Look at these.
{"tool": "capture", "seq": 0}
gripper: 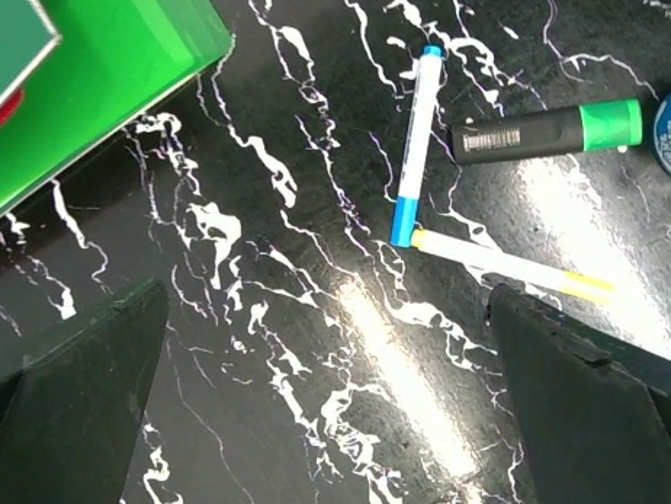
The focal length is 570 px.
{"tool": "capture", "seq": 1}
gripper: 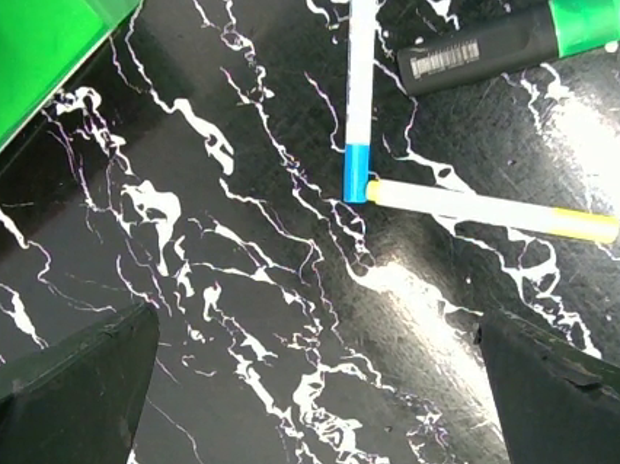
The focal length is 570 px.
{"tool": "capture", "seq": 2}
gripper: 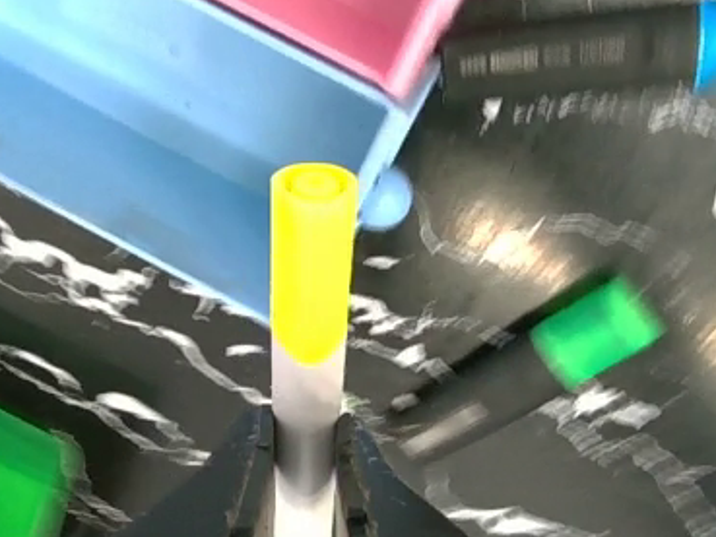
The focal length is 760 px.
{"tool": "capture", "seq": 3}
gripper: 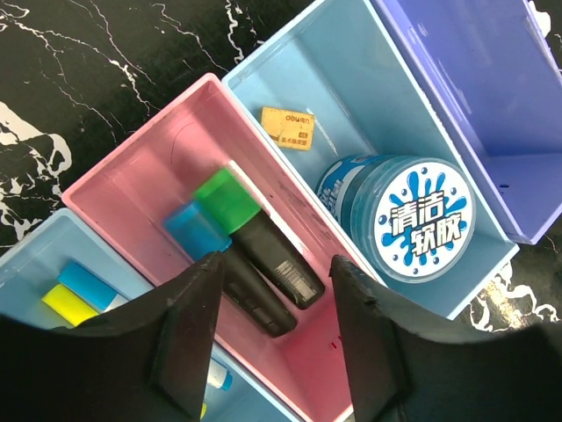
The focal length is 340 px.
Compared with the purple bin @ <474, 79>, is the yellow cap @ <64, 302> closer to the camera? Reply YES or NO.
YES
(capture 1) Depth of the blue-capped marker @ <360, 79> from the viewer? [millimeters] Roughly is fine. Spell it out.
two hundred ninety millimetres
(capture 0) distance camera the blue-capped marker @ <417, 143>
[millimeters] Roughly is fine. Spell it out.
three hundred forty-one millimetres
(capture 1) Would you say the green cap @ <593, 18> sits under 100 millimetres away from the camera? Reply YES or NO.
NO
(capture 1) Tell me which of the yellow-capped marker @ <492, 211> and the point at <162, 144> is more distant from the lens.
the point at <162, 144>
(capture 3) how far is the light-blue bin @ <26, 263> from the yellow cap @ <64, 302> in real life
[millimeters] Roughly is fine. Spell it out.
twenty-nine millimetres
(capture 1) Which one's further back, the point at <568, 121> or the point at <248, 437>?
the point at <248, 437>
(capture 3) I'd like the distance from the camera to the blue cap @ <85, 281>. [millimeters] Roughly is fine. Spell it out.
one hundred eighty-nine millimetres
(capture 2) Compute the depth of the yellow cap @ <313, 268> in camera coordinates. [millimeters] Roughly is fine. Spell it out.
one hundred nine millimetres
